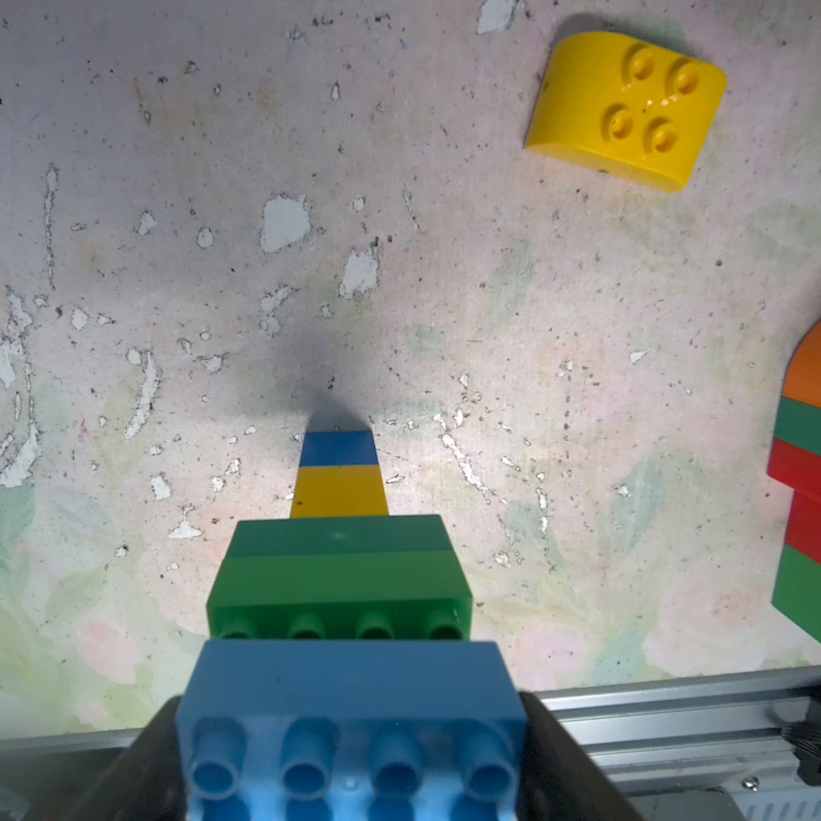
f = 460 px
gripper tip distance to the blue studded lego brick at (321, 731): 2.4 cm.
